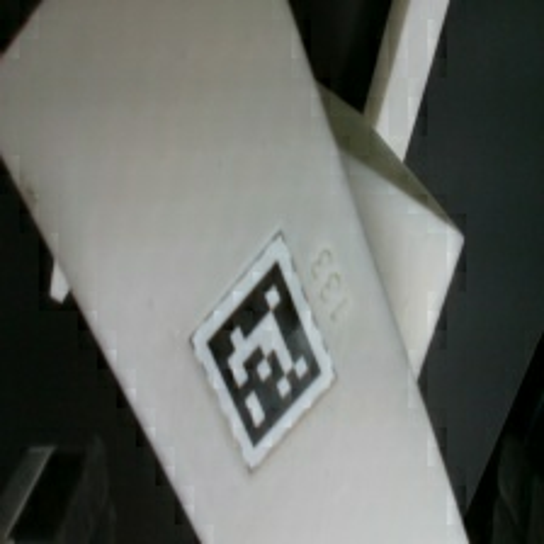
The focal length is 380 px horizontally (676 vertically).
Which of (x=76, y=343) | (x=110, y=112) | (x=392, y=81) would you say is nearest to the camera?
(x=110, y=112)

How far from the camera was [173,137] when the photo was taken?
79mm

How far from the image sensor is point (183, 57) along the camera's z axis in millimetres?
76

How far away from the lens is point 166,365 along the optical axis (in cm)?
8.8

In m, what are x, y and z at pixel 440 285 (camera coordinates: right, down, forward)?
(0.054, 0.003, 0.127)

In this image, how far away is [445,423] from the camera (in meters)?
0.30

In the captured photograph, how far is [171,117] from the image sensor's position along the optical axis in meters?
0.08

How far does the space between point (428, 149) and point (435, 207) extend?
0.14 metres

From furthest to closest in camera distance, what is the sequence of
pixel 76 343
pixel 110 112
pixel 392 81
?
pixel 76 343 > pixel 392 81 > pixel 110 112

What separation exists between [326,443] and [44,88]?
0.248 feet

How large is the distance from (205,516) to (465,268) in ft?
0.78

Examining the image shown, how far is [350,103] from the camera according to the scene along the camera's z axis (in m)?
0.25

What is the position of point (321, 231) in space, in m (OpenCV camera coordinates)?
(0.010, -0.005, 0.085)

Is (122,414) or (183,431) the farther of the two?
(122,414)

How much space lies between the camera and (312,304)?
89 millimetres

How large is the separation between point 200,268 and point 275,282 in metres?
0.02

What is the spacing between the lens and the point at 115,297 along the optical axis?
3.30 inches

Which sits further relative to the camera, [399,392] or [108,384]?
[108,384]

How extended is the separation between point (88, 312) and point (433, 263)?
10.1 centimetres

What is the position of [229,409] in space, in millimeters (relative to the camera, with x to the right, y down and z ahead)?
(-11, 19, 91)

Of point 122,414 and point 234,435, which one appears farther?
point 122,414

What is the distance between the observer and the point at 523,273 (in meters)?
0.28

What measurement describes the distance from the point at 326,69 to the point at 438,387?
162 millimetres
